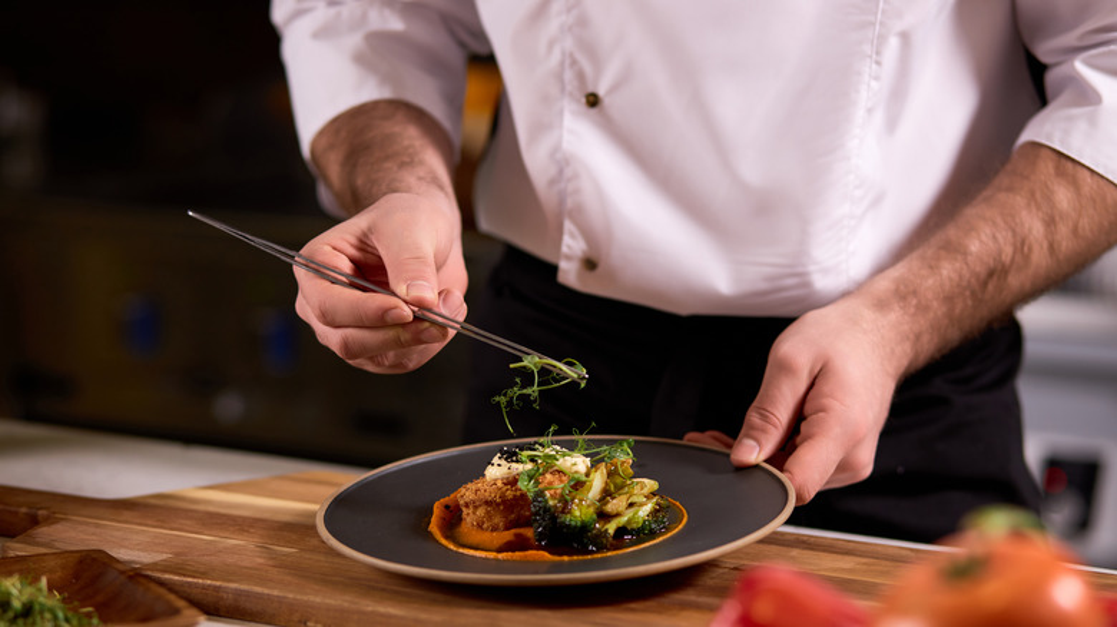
What's the biggest dimension of the breaded croquette, in centimetres? Leave out the unit.
6.3
Tell me how far into the scene the metal tweezers sits, measured from the camera. Measure in centimetres. Leave out the unit.
84.7
The metal tweezers, length end to end, in centimetres? Leave out the unit.
25.5
How far from the metal tweezers at (x=375, y=288) is the breaded croquette at (x=500, y=501), in centimetres? Leave out the unit.
14.2
